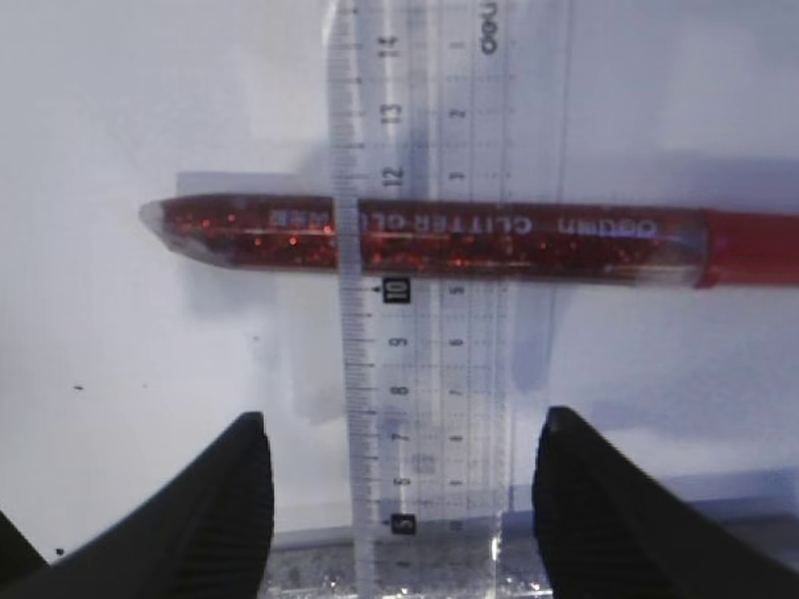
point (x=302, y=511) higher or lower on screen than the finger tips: lower
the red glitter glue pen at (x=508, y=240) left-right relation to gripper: right
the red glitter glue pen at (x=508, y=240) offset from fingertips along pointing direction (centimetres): 0.9
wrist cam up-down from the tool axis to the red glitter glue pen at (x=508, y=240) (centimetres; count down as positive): -3.4
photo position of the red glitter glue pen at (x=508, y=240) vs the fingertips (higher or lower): higher
